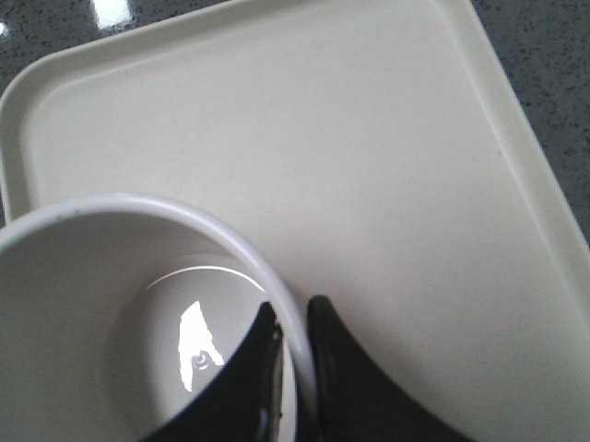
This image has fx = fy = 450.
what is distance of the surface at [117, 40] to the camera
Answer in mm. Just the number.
203
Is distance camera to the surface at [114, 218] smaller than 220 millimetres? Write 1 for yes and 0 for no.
1
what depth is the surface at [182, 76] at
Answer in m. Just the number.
0.209
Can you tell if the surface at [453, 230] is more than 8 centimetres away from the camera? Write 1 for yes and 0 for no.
1
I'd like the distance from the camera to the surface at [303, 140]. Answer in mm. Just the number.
198
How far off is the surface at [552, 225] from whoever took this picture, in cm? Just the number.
18.0
